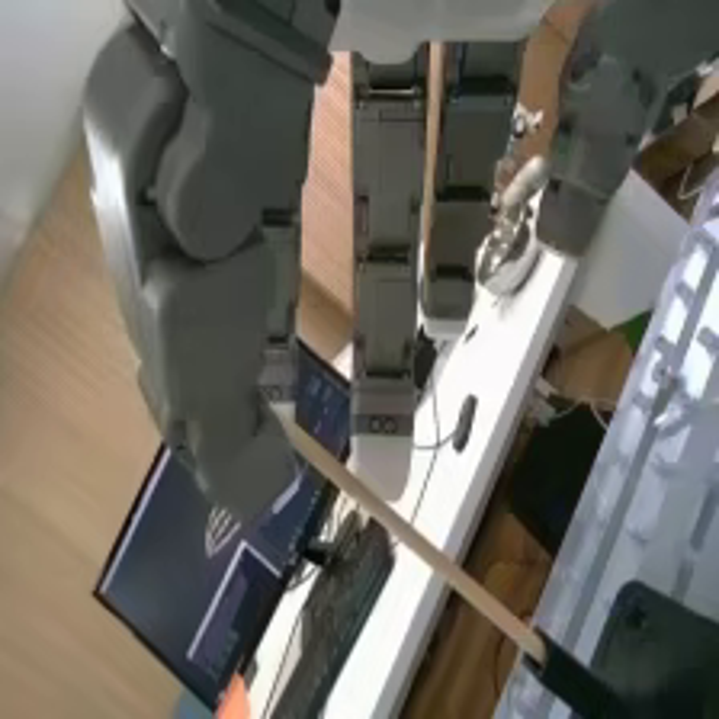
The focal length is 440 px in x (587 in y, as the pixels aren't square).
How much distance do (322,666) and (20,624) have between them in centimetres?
255.5

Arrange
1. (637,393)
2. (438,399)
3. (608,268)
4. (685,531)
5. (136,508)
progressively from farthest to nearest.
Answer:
(136,508) → (438,399) → (608,268) → (637,393) → (685,531)

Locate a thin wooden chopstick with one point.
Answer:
(412, 540)

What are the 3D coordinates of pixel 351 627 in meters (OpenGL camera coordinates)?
(-0.018, -0.287, -0.619)

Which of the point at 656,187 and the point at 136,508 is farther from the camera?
the point at 656,187

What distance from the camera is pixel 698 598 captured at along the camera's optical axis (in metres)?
0.178

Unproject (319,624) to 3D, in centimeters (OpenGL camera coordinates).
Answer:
(-7.8, -34.8, -75.9)

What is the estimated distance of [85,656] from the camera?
2.363m

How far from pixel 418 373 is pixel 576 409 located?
0.313m

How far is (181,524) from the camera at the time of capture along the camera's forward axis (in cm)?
85.5

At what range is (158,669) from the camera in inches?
94.27

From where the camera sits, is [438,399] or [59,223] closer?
[438,399]

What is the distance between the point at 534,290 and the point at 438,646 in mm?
1567

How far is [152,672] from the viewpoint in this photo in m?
2.390

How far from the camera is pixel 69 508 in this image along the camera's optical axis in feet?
7.879

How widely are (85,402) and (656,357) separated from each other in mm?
2806

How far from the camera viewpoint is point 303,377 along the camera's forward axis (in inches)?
33.43

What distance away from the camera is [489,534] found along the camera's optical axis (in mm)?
1824
